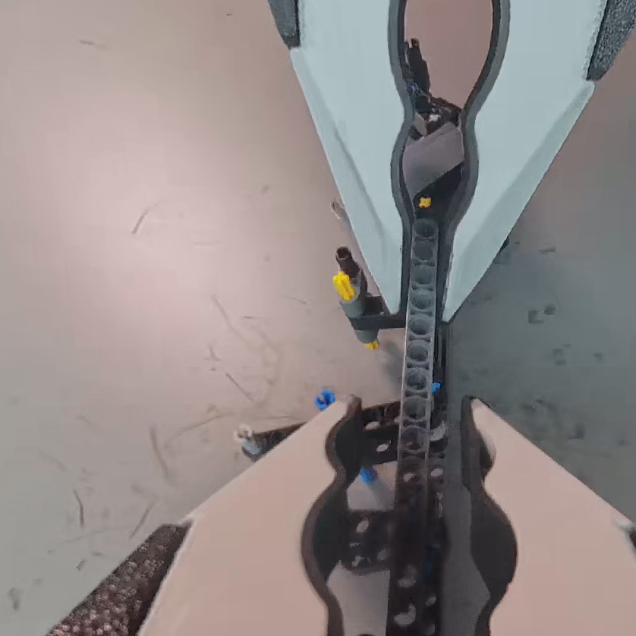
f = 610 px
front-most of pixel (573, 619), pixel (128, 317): pixel (573, 619)
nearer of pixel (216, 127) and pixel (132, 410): pixel (132, 410)
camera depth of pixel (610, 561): 3 in
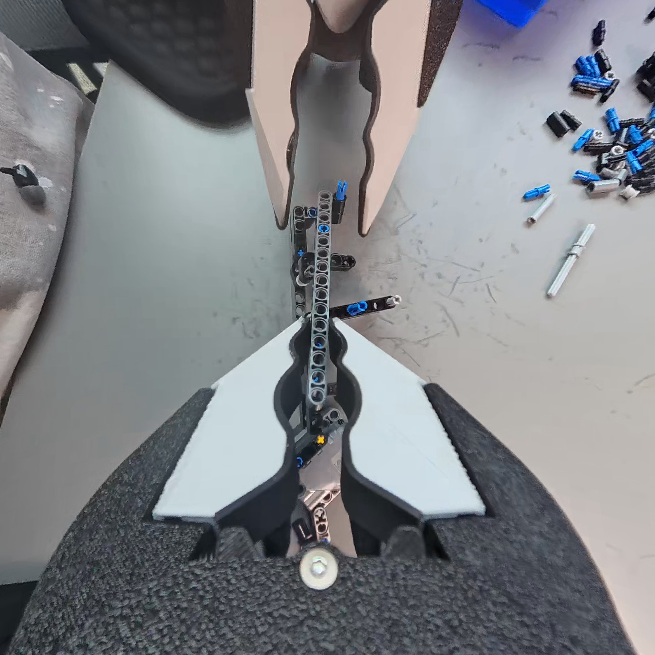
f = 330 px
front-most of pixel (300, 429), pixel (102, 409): pixel (300, 429)
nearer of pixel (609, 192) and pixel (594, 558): pixel (594, 558)
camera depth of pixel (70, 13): 10 in
